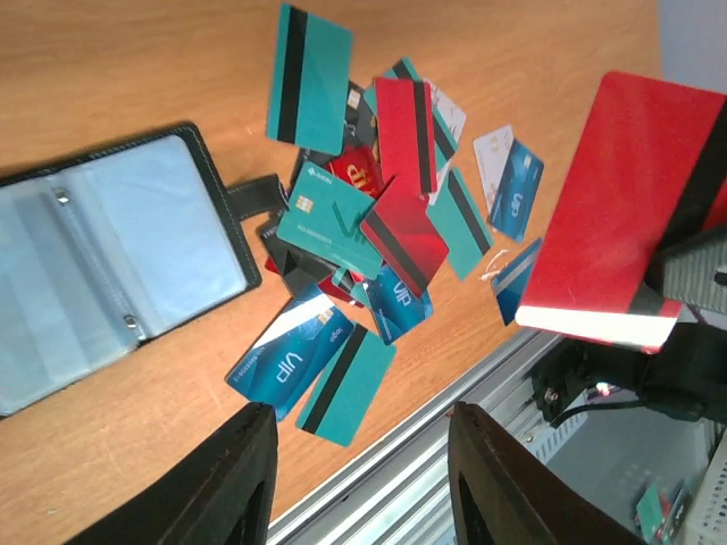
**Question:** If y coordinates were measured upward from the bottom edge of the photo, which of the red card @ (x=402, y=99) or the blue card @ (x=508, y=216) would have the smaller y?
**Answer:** The blue card

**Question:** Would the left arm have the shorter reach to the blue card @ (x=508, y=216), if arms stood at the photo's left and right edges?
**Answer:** No

